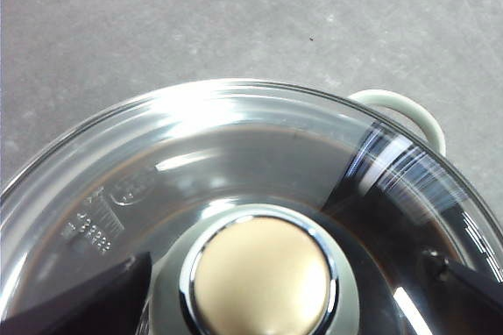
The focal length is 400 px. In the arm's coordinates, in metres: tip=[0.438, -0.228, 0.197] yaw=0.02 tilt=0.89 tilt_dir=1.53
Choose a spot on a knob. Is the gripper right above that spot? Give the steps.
Knob: at (264, 291)
Going straight down, the gripper lands at: (286, 262)
Error right in the image ≈ -0.007 m
Error up in the image ≈ -0.014 m
Image right, in the arm's axes = (cos(yaw), sin(yaw)) = (cos(0.02), sin(0.02)) = (1.000, 0.020)
Image up, in the arm's axes = (-sin(yaw), cos(yaw)) = (-0.020, 1.000)
Move = error right × image right + error up × image up = -0.007 × (1.000, 0.020) + (-0.014) × (-0.020, 1.000) = (-0.007, -0.014) m
Goal = tip + move = (0.438, -0.228) + (-0.007, -0.014) = (0.431, -0.242) m
Length of the move = √((-0.007)² + (-0.014)²) = 0.016 m
Lined up (within 0.02 m)? 0.016 < 0.02, so yes
